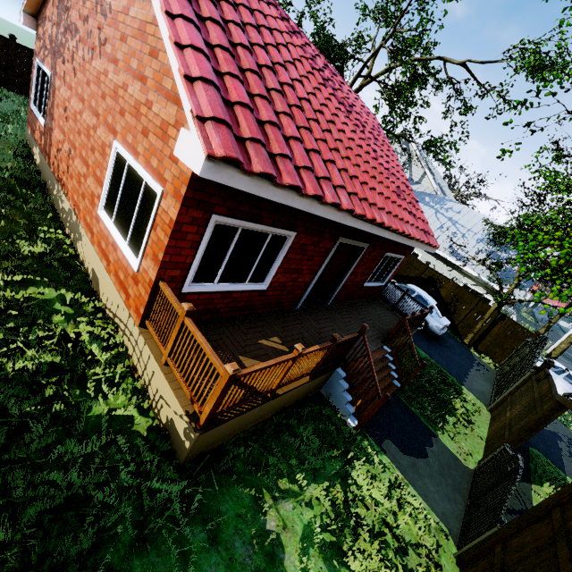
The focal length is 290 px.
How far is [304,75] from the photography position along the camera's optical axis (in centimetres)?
627

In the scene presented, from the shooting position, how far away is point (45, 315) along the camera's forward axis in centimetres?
466

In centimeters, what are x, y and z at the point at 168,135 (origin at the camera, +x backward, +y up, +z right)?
(-388, 204, -159)

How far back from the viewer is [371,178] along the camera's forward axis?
7.36 m

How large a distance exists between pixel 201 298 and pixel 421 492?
18.6 feet

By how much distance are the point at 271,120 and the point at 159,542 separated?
5310 mm

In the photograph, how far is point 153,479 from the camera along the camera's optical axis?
11.7 ft

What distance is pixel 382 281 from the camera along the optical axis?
11.5m

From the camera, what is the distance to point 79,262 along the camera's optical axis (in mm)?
6148

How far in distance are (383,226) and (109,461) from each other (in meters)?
6.43

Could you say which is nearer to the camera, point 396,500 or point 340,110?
point 396,500

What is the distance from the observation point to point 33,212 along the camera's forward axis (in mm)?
6812

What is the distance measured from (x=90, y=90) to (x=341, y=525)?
8946 mm

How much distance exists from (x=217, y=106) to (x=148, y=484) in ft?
14.7

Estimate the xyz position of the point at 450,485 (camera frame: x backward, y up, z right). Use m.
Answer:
(-6.18, -4.32, 3.56)

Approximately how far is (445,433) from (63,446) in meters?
8.47

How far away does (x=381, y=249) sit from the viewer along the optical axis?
30.0 ft

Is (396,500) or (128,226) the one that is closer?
(128,226)

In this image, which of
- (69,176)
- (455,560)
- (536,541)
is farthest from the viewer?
(69,176)

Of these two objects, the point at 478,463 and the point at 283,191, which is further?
the point at 478,463

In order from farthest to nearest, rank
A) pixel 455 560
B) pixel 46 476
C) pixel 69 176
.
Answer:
1. pixel 69 176
2. pixel 455 560
3. pixel 46 476

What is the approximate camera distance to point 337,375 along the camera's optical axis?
6.25 m

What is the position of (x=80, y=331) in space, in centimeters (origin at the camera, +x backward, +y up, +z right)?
(-464, -73, -333)
